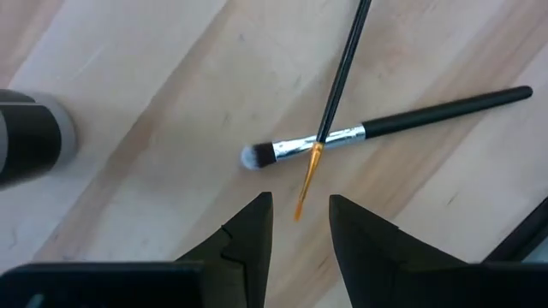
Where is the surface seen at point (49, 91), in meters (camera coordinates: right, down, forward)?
(-0.088, -0.025, 0.107)

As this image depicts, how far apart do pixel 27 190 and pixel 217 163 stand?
3.10 inches

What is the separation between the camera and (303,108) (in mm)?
122

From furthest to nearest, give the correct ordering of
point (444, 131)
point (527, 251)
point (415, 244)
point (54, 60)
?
point (527, 251)
point (444, 131)
point (54, 60)
point (415, 244)

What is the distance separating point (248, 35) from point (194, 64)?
0.97 inches

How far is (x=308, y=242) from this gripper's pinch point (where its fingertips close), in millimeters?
39

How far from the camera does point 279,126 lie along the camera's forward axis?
0.402 feet

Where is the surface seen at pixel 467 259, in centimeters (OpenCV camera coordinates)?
(10.9, 5.9, 15.6)

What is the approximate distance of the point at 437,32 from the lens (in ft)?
0.404

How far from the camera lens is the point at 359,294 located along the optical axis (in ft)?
0.258

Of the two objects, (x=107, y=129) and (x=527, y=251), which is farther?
(x=527, y=251)

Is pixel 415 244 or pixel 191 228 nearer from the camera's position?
pixel 415 244

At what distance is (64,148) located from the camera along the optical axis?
10.5 centimetres

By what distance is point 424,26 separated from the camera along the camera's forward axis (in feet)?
0.398

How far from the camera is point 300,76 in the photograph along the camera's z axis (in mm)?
118

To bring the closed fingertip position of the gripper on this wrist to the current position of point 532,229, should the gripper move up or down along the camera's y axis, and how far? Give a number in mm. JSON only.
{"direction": "down", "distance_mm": 22}

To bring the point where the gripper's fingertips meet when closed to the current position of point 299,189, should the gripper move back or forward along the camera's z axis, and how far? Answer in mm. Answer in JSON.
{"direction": "forward", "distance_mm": 21}

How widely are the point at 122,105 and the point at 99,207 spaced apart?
0.152ft

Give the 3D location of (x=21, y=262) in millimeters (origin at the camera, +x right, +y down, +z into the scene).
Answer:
(-113, 47, 121)

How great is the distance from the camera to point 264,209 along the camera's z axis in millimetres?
89

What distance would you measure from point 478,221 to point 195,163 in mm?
152

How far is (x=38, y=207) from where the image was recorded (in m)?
0.117

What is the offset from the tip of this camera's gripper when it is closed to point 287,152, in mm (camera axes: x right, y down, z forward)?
(-5, -21, 12)

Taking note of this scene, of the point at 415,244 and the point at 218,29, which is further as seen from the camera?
the point at 218,29

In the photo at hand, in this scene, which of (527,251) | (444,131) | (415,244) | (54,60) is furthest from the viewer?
(527,251)

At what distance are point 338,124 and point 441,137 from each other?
2.10 inches
